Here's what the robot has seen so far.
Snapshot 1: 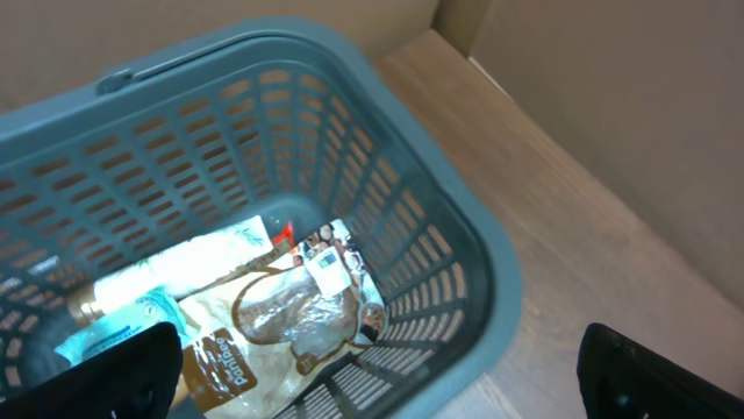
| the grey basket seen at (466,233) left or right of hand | right |
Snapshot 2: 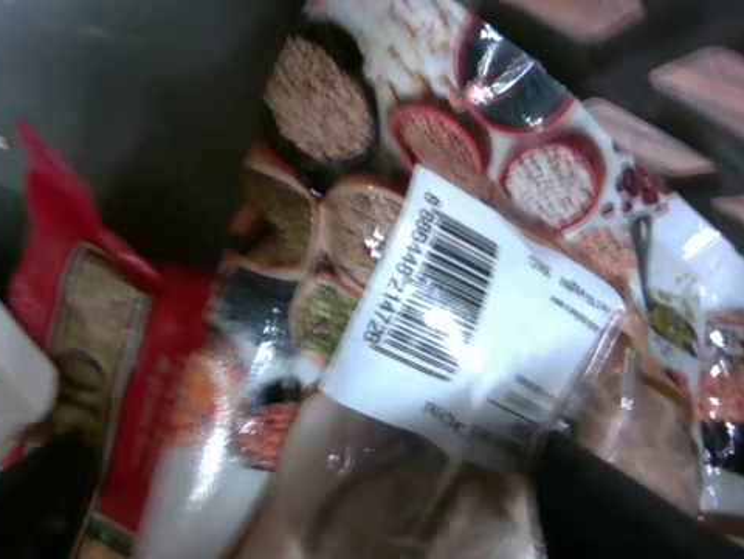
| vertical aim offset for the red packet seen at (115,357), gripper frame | up 2.1 centimetres |
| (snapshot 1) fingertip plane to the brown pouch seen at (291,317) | 24.9 centimetres |
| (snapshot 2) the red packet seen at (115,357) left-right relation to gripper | left |
